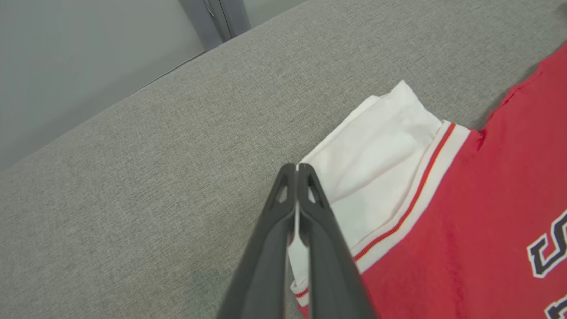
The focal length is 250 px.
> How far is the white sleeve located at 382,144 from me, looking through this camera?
17.4 cm
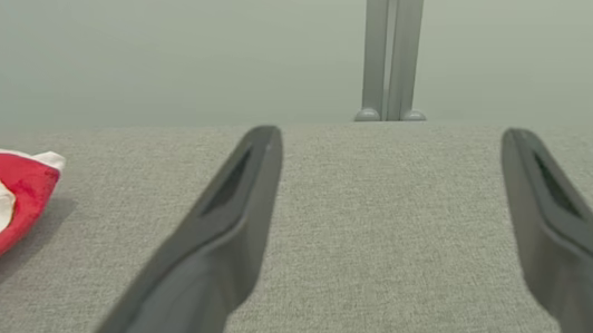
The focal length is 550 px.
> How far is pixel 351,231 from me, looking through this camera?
34.7 cm
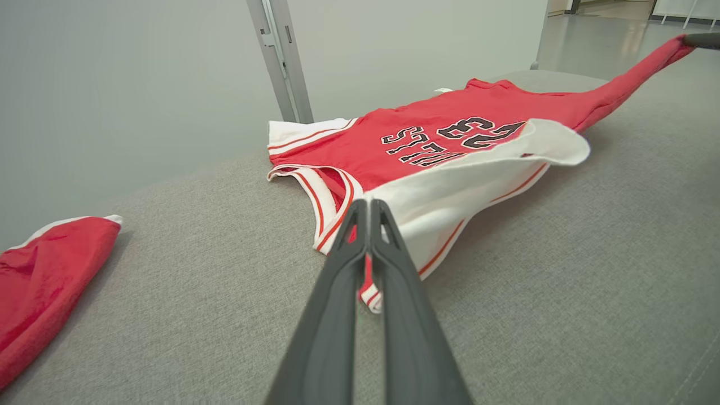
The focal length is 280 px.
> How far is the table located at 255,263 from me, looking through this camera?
24.1 cm
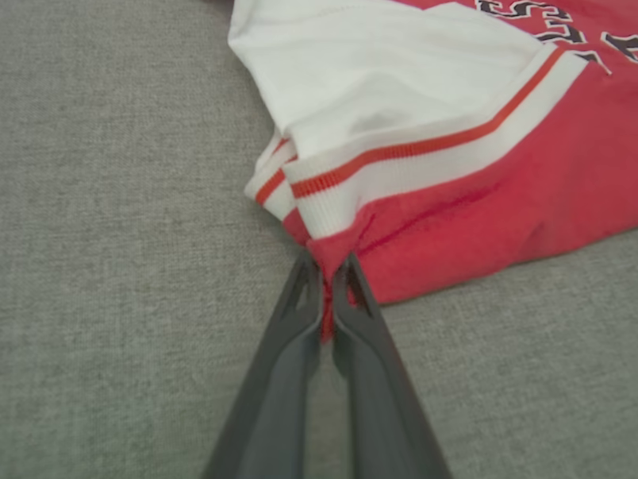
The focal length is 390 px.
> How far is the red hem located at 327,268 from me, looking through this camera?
9.7 cm
